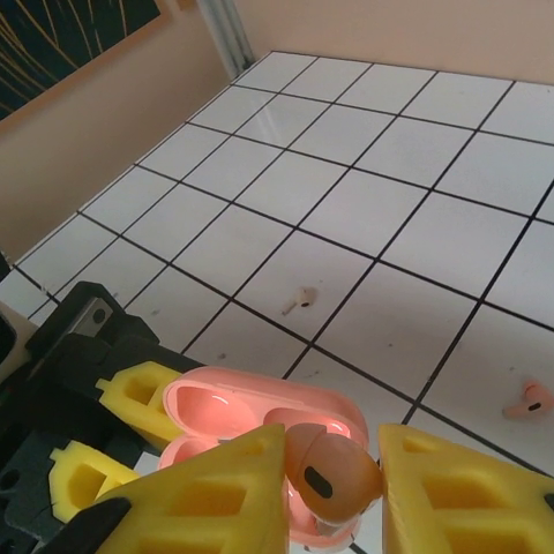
Operator: Suppose the loose pink bud at (x=528, y=401) is centered in the frame; which way should the camera turn to center the pink earbud at (x=329, y=472) instead, right or left?
Robot: left
Operator: Someone says the pink earbud at (x=329, y=472) is nearer to the camera than the loose pink bud at (x=528, y=401). Are they right?
Robot: yes
Operator: To place a cup beside the tiles at (x=472, y=231) on the side away from the loose beige bud at (x=298, y=301), should it go left or right of the tiles at (x=472, y=231) in the image?
Robot: right
Operator: If you trim the photo inward from its left edge, which gets cut off first, the tiles at (x=472, y=231) or the pink earbud at (x=329, y=472)?
Robot: the pink earbud
